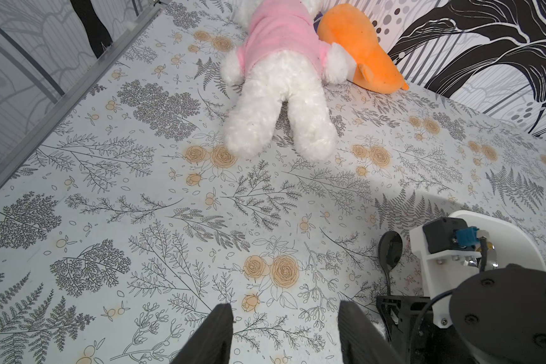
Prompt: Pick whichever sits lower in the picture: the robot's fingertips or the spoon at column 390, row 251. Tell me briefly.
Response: In the picture, the robot's fingertips appear lower than the spoon at column 390, row 251.

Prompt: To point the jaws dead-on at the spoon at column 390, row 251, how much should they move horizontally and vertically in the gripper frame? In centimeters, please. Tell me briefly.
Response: The gripper should go 15.3 cm right and 12.3 cm down.

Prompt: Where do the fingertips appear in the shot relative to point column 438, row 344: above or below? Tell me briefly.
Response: The fingertips appear above point column 438, row 344 in the shot.

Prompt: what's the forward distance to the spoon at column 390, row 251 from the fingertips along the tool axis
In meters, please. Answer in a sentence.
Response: Only counting the approach direction, the spoon at column 390, row 251 is forward of the fingertip plane by 0.173 m.

